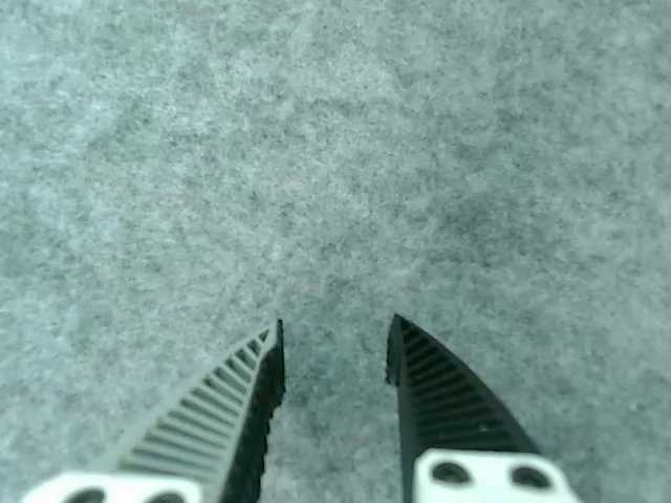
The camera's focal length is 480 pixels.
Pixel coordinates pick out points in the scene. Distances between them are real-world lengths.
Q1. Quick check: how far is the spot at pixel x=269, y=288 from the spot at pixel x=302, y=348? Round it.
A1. 2 cm

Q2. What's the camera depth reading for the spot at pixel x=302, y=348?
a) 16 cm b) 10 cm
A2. a)

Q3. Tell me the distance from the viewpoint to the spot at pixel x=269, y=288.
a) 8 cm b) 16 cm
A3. b)

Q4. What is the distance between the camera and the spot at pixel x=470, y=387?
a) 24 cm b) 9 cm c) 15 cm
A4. b)

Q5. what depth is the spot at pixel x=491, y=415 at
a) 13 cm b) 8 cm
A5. b)

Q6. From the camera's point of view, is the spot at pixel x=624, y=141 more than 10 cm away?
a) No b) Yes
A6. b)

